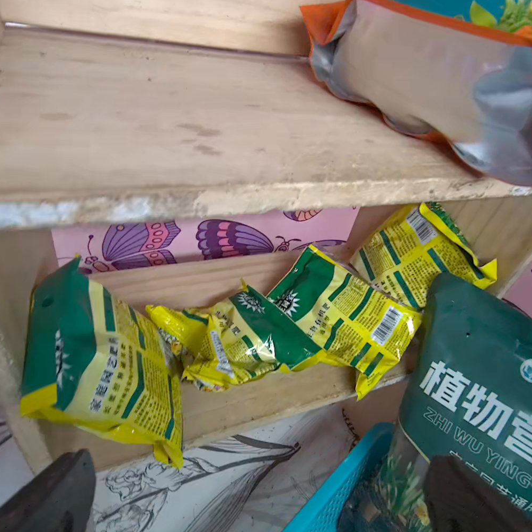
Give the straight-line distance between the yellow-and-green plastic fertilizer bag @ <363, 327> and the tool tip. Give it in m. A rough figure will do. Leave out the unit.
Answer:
0.28
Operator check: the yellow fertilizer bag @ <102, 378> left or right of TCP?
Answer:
left
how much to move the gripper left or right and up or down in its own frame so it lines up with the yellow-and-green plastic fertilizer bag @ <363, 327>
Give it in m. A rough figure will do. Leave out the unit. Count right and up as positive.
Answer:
(0.10, -0.12)
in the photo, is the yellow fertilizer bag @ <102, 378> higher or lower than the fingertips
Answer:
higher
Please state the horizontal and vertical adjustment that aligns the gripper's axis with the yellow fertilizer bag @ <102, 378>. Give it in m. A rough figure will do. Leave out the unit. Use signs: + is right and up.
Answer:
(-0.09, -0.06)
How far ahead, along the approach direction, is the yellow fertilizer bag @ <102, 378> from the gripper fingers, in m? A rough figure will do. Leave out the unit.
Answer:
0.10
